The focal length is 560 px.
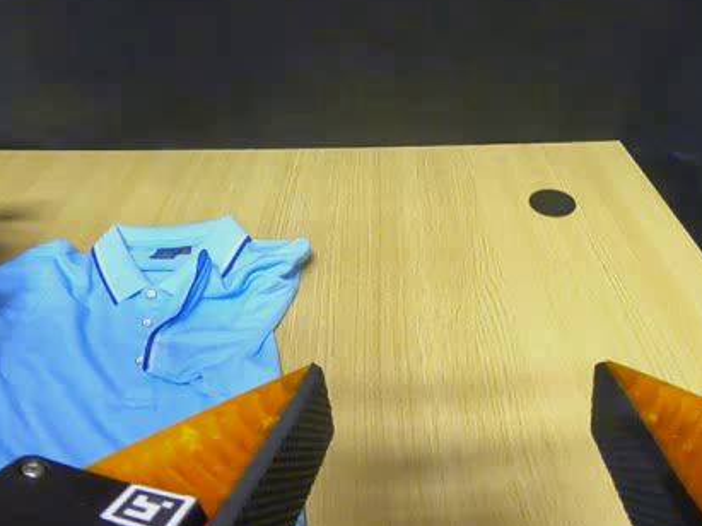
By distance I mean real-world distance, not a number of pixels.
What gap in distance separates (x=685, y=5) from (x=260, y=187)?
57.8 centimetres

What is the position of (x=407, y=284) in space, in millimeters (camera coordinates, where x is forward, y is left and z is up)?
(512, -52, -23)

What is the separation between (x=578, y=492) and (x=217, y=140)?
628 mm

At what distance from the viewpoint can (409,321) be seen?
0.474 metres

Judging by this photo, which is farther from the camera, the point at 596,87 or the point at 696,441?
the point at 596,87

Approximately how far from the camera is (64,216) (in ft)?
2.048

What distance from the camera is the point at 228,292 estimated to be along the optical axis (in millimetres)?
496

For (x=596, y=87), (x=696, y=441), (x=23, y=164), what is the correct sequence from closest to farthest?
(x=696, y=441), (x=596, y=87), (x=23, y=164)

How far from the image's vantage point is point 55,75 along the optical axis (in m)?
0.639

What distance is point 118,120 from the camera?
69.4cm

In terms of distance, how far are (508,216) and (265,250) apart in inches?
10.33

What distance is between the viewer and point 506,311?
472mm

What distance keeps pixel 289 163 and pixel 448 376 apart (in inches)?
15.69

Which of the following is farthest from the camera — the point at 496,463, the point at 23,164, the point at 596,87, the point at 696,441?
the point at 23,164

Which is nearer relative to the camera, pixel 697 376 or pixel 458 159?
pixel 697 376

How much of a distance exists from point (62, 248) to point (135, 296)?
0.407 ft

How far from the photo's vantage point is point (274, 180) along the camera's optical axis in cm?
66.6

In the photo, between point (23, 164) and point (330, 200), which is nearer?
point (330, 200)

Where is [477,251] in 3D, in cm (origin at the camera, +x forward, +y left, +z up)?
(53.8, -12.5, 1.1)

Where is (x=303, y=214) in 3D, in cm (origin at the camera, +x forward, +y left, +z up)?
(60.9, 5.4, 6.0)

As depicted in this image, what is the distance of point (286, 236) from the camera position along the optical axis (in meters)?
0.579

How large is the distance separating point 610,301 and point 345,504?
1.001ft

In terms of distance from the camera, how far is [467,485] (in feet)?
1.136
